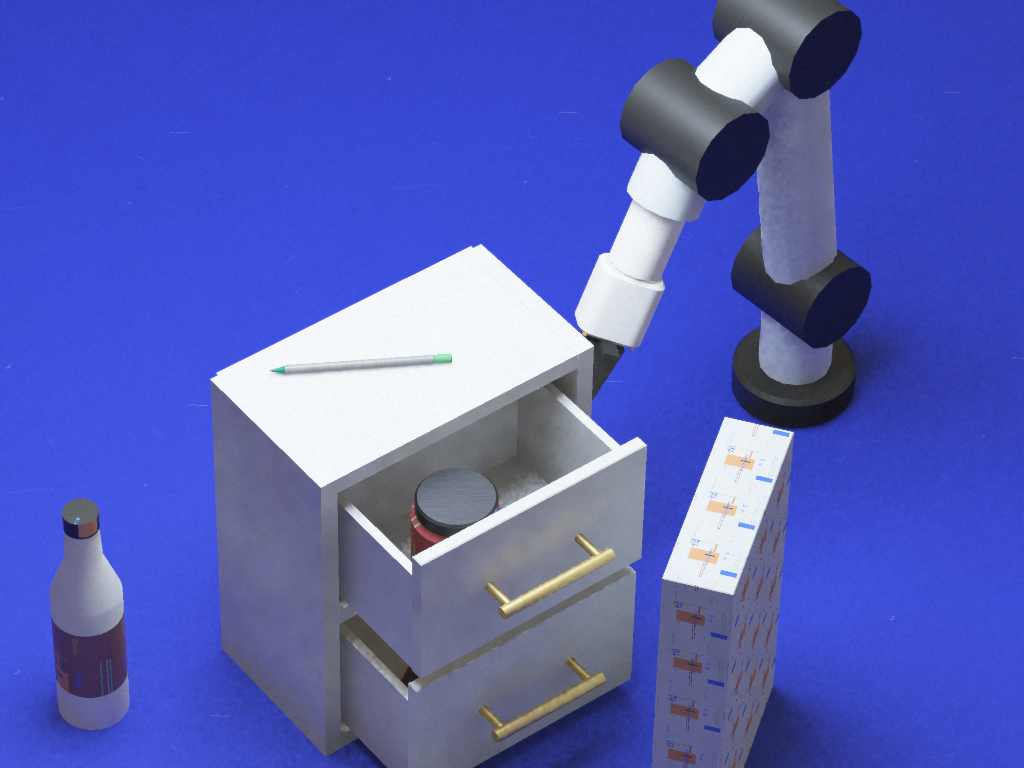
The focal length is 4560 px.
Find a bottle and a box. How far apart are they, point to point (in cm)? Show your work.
Bottle: pixel (88, 625), depth ≈ 373.4 cm
Box: pixel (723, 603), depth ≈ 354.0 cm
Offset across the image ≈ 51.2 cm
Depth offset = 373.4 - 354.0 = 19.4 cm
Total distance = √(offset across the image² + depth offset²) = √(51.2² + 19.4²) = 54.8 cm
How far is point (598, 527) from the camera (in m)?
3.676
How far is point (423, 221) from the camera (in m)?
4.287
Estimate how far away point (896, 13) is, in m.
4.520
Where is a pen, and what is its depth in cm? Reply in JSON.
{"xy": [364, 364], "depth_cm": 367.7}
